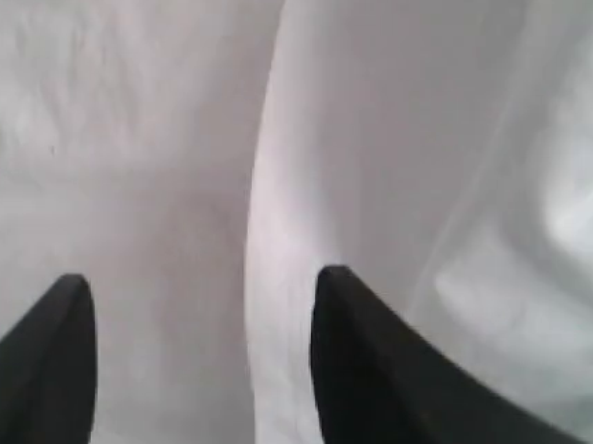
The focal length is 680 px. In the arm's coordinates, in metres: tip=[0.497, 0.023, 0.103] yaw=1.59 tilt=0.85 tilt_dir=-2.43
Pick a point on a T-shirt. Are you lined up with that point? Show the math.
T-shirt: pixel (105, 85)
Where the gripper would land, going straight down: (395, 328)
Error right in the image ≈ -0.113 m
Error up in the image ≈ 0.093 m
Image right, in the arm's axes = (cos(yaw), sin(yaw)) = (cos(1.59), sin(1.59)) = (-0.019, 1.000)
Image up, in the arm's axes = (-sin(yaw), cos(yaw)) = (-1.000, -0.019)
Move = error right · image right + error up · image up = -0.113 · (-0.019, 1.000) + 0.093 · (-1.000, -0.019) = (-0.091, -0.115) m
New position = tip + move = (0.497, 0.023) + (-0.091, -0.115) = (0.406, -0.092) m
Length of the move = √((-0.091)² + (-0.115)²) = 0.147 m
Lined up (within 0.02 m)? 0.147 ≥ 0.02, so no
